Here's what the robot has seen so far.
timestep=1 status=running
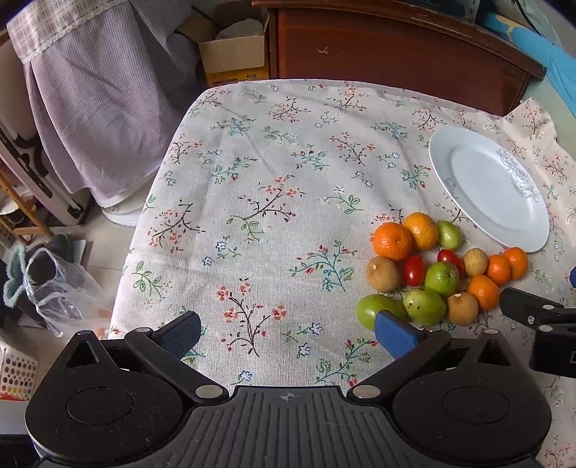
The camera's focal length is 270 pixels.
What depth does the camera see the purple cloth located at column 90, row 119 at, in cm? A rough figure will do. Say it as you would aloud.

thirty-seven centimetres

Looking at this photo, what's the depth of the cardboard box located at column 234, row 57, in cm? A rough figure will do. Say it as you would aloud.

forty-one centimetres

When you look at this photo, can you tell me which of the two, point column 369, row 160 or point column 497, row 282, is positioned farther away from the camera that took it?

point column 369, row 160

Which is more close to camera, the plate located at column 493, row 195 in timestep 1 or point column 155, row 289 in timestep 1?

point column 155, row 289 in timestep 1

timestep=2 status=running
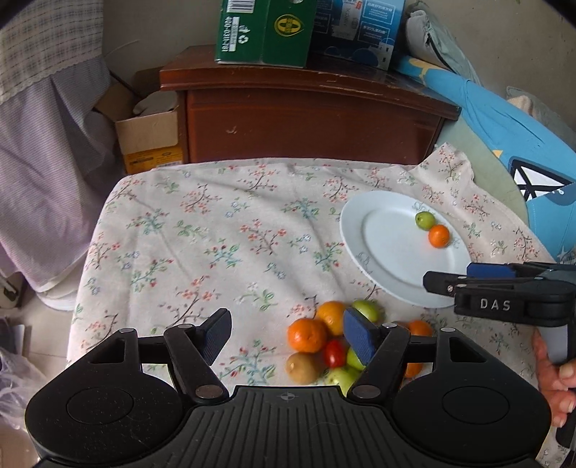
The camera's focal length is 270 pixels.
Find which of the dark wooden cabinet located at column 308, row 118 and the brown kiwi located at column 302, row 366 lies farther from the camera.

the dark wooden cabinet

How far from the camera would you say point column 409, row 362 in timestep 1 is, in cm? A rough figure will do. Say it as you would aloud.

seven centimetres

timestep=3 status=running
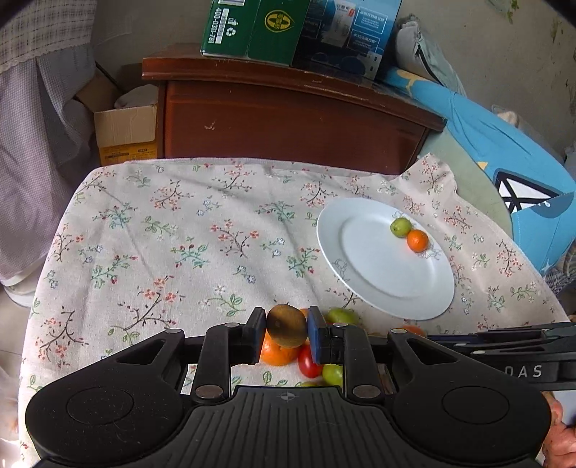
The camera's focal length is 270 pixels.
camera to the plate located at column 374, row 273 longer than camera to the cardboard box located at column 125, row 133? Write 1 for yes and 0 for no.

0

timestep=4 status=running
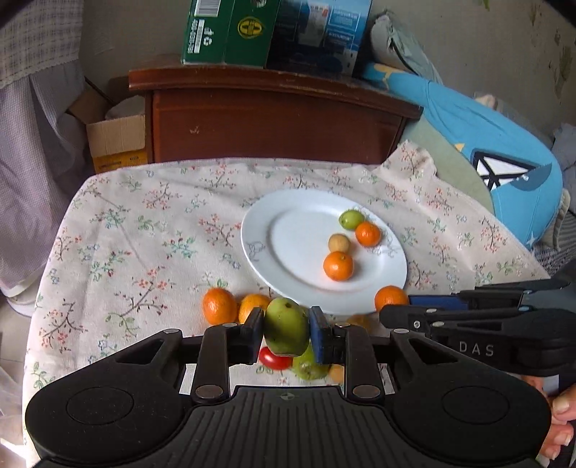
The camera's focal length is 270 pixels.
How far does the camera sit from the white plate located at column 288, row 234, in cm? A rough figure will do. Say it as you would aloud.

thirty-two centimetres

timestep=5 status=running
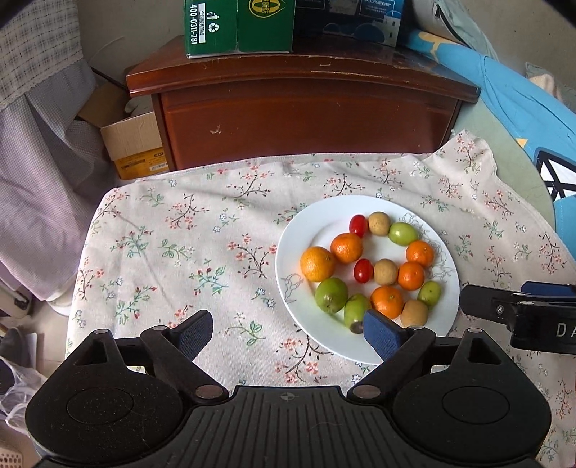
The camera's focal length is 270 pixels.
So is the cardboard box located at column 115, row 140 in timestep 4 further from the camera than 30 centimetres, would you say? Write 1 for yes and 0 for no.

1

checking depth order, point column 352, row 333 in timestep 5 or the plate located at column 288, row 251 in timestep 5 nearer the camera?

point column 352, row 333 in timestep 5

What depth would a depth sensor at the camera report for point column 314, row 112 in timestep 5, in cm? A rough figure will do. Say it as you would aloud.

thirty-two centimetres

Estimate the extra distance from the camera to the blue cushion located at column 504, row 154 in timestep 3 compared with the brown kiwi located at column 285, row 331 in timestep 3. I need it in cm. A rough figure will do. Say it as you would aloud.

sixteen centimetres

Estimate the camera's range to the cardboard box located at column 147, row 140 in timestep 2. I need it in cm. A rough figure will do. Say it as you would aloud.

forty-three centimetres

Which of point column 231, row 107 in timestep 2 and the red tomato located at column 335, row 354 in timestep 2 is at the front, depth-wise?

the red tomato located at column 335, row 354 in timestep 2

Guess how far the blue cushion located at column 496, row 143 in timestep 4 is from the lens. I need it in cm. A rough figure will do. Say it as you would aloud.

twenty-nine centimetres

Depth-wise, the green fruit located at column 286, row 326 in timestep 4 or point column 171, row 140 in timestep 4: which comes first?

the green fruit located at column 286, row 326 in timestep 4

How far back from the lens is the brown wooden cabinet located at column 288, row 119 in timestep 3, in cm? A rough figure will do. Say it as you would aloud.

thirty-five centimetres

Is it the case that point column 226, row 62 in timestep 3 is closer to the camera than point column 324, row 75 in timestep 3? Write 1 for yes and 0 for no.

1

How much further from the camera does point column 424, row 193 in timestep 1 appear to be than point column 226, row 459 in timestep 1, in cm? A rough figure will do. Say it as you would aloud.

twenty-two centimetres

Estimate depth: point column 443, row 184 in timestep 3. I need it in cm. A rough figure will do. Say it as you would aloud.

forty-one centimetres

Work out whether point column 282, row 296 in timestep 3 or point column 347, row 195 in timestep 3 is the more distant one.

point column 347, row 195 in timestep 3

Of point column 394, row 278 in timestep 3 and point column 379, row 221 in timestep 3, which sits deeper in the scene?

point column 379, row 221 in timestep 3

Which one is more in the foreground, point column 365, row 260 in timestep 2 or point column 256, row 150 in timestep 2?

point column 365, row 260 in timestep 2

